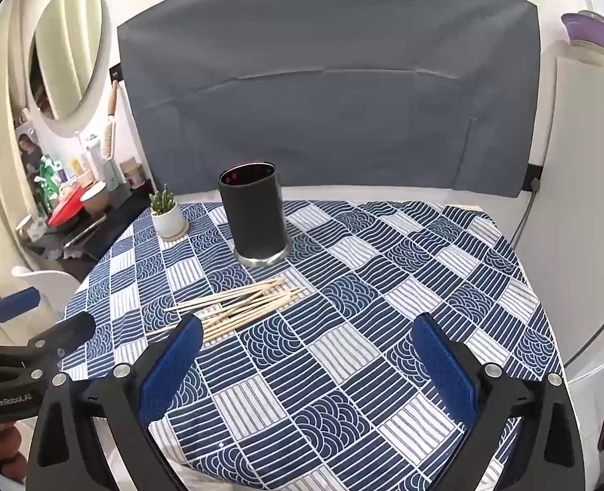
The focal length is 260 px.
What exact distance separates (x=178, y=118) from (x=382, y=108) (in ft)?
1.76

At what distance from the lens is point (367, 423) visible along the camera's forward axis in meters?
0.24

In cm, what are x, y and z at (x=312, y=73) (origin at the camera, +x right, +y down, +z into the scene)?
(2.3, -39.1, 49.8)

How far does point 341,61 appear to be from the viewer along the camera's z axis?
46.9 centimetres

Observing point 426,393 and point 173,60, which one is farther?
point 173,60

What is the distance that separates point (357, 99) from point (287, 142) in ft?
0.68

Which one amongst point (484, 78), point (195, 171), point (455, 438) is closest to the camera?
point (455, 438)

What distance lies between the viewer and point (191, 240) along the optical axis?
0.56m

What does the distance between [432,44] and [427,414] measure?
0.69 metres

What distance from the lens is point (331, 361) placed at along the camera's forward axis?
0.32 metres

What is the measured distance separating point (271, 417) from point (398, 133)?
62.6 centimetres

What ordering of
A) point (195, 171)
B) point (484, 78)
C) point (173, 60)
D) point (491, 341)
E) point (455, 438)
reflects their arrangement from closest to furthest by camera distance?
point (455, 438) → point (491, 341) → point (484, 78) → point (173, 60) → point (195, 171)

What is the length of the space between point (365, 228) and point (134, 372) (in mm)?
515

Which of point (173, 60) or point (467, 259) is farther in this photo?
point (173, 60)

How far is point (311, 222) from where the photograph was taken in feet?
1.87

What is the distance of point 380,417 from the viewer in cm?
24.7

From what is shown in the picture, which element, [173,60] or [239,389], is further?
[173,60]

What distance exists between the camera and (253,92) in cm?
54.1

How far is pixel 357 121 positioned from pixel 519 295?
1.689ft

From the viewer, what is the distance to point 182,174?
2.347 feet

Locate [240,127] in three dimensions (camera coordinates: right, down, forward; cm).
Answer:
(-15.8, -30.2, 60.5)

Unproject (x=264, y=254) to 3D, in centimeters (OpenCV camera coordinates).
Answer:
(-6.7, 1.6, 46.9)

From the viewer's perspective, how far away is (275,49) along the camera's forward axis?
46.7 centimetres
